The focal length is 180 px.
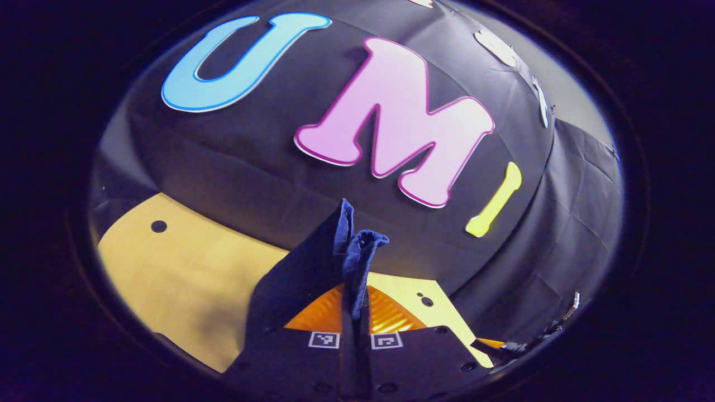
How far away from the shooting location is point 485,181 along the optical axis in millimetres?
364

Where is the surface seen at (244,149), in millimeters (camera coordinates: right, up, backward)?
(-212, 116, -274)

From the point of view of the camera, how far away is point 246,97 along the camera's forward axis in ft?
0.69

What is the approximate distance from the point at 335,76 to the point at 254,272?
484 mm

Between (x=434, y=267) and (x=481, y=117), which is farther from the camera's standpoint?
(x=434, y=267)

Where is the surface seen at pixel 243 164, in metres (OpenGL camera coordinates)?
(-0.225, 0.088, -0.293)

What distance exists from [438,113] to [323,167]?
0.803ft

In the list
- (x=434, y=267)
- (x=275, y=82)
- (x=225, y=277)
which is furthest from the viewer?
(x=434, y=267)

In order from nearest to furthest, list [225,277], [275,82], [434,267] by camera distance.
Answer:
1. [275,82]
2. [225,277]
3. [434,267]

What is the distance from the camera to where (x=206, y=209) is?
1.174 ft

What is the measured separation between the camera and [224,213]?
36.8 centimetres

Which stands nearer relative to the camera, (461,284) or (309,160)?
(309,160)

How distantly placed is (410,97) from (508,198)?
1.494ft

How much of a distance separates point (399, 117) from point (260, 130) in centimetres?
24.3

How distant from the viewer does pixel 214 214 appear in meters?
0.37

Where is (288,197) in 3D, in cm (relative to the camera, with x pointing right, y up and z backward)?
(-14.3, 1.3, -35.1)

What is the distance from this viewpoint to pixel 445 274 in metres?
0.57

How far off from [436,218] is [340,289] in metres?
0.36

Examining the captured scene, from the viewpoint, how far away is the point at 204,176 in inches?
11.63

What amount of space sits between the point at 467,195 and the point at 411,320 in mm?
400

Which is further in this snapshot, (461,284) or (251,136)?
(461,284)

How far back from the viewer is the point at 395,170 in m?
0.33

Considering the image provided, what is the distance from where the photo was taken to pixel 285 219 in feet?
1.27
